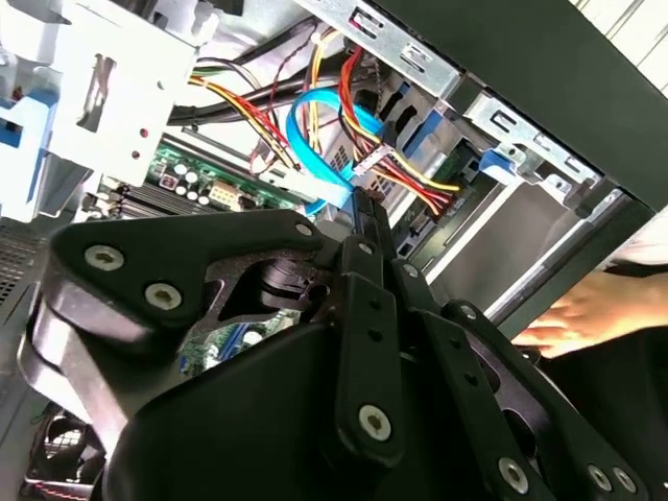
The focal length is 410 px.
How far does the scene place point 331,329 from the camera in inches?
3.55

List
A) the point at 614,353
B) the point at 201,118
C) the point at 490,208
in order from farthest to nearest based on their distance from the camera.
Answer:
the point at 614,353 > the point at 201,118 > the point at 490,208

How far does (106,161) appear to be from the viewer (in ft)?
0.52

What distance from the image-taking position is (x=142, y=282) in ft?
0.23

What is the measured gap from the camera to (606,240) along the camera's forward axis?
8.31 inches

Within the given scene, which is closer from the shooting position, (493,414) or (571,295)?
(493,414)

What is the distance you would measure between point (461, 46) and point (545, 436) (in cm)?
12.5

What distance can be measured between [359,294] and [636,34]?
0.38 metres

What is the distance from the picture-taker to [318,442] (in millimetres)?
66

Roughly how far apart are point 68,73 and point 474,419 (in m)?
0.16

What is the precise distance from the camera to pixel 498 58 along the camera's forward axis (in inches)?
5.86

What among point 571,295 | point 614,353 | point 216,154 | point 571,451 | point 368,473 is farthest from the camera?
point 614,353

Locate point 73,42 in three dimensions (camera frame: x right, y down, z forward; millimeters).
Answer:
(-85, -68, 134)

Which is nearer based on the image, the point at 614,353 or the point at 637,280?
the point at 637,280

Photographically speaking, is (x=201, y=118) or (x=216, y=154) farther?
(x=216, y=154)

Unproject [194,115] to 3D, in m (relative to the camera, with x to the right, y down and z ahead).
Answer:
(-0.087, -0.084, 0.258)

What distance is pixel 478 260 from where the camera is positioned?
29.3 centimetres

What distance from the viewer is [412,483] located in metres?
0.07

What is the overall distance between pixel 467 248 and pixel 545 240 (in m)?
0.07

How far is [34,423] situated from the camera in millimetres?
326

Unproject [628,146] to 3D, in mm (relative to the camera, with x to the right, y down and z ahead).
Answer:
(130, -45, 179)

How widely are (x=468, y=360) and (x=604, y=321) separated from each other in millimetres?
478

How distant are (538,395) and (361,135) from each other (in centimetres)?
12.2
